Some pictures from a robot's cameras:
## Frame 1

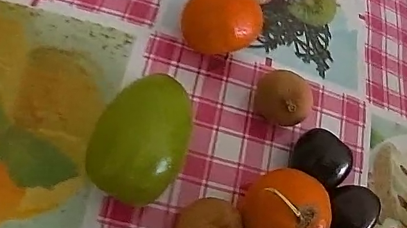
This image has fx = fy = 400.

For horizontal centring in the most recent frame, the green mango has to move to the right.
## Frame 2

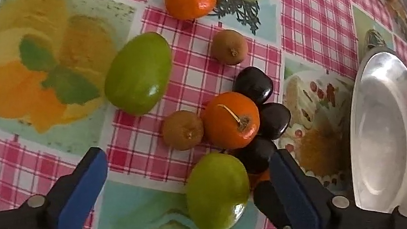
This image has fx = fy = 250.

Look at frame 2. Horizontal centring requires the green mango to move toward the right.
